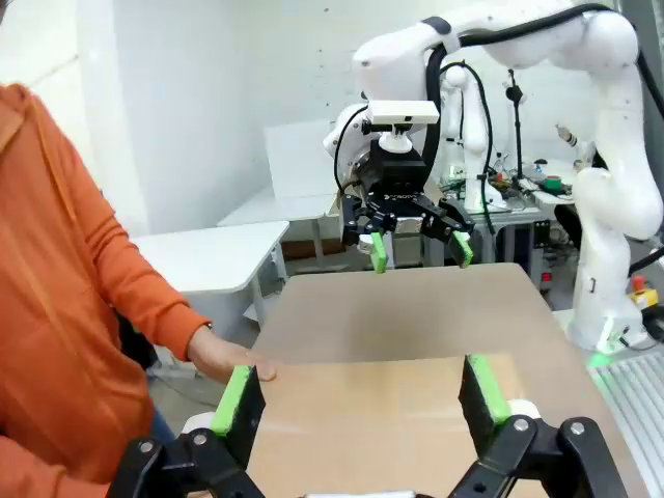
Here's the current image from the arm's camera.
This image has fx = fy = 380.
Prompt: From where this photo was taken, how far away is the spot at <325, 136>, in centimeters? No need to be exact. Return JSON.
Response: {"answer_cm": 188}

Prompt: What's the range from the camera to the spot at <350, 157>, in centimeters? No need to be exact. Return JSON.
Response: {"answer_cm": 46}

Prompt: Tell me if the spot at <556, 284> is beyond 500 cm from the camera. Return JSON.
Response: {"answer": false}

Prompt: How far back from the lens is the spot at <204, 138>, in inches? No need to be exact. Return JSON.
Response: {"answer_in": 84}

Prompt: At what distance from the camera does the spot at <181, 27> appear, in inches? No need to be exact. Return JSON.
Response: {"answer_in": 71}

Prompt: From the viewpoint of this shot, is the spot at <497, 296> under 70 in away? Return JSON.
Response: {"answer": true}

